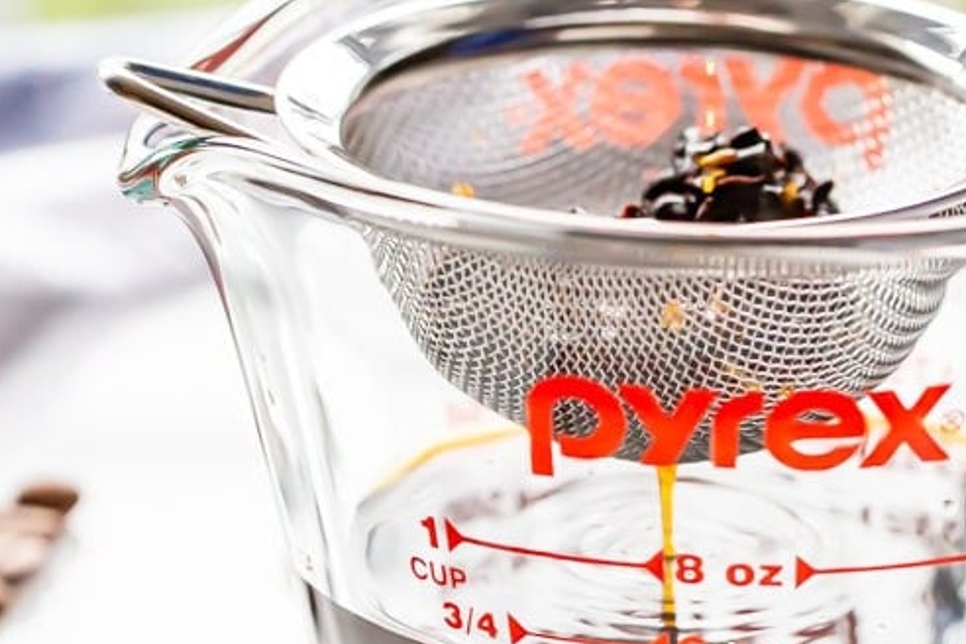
Calculate the distance from the stainless steel strainer at (615, 130) to the glass rim at (666, 242).
Answer:
9.5 cm
Given the stainless steel strainer at (615, 130) and the glass rim at (666, 242), return the one closer to the camera.
Answer:
the glass rim
Please, the length of the red pyrex text at (696, 411)?
Answer:
3.5 cm
